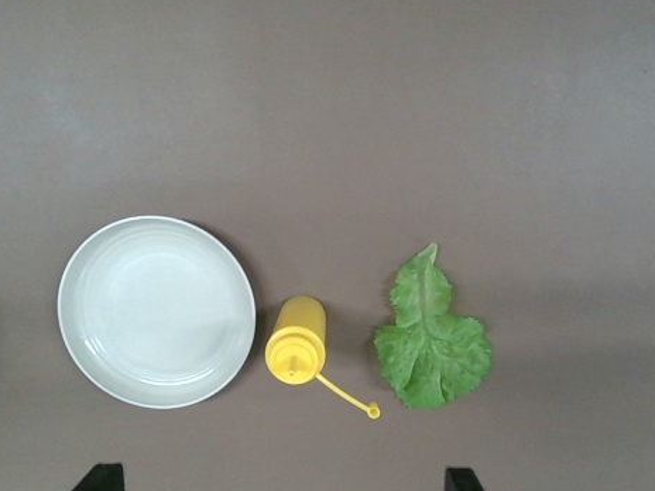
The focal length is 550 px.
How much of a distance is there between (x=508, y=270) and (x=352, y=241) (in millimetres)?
164

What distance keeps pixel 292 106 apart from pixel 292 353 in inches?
9.91

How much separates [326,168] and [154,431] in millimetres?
336

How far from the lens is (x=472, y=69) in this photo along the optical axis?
0.539 metres

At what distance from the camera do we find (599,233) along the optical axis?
21.90 inches

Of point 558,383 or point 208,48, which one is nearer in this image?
point 208,48

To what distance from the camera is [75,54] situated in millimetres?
537

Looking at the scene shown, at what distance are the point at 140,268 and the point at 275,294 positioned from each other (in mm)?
139

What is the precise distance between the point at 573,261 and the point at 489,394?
16.4 centimetres

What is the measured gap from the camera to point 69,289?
21.22 inches

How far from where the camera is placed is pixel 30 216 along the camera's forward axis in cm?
55.3

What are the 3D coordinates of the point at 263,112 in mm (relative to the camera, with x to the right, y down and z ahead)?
(-63, -129, 543)

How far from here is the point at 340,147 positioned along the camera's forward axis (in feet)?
1.794

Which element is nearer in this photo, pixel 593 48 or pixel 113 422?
pixel 593 48

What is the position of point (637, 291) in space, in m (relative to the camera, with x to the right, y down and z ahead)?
(0.322, 0.048, 0.563)

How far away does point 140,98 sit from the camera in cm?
54.1

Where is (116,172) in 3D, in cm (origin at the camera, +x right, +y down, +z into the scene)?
(-21.1, -7.2, 54.9)

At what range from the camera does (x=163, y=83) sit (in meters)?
0.540

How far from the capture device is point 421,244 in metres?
0.558

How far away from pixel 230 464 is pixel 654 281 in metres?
0.489

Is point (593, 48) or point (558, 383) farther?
point (558, 383)
